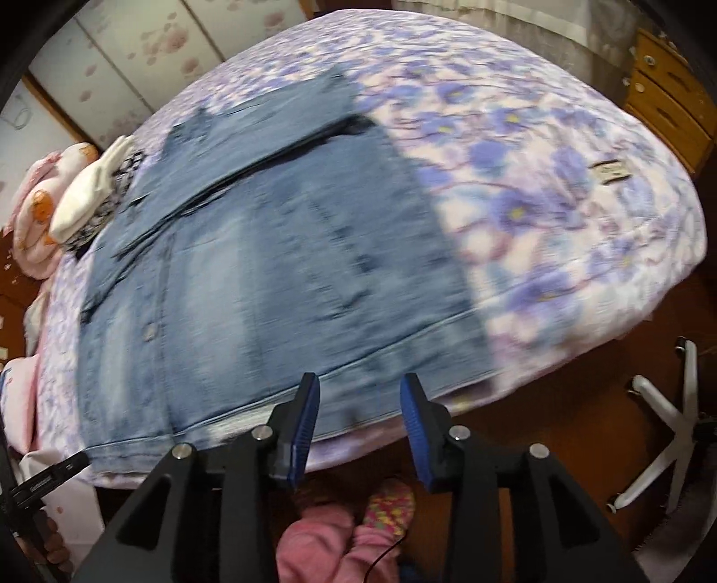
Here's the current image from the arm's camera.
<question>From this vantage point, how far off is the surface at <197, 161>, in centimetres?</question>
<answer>Approximately 29.5 centimetres.</answer>
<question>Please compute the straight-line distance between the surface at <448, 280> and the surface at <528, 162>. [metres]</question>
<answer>About 0.130 metres apart.</answer>
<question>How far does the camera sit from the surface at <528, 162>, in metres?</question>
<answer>Its depth is about 0.165 metres.</answer>
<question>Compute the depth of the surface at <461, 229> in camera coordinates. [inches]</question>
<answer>I'd estimate 6.5 inches.</answer>
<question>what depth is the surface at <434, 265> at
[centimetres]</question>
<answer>I'd estimate 15.8 centimetres.</answer>
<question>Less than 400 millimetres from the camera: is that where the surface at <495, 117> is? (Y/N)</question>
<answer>Y</answer>
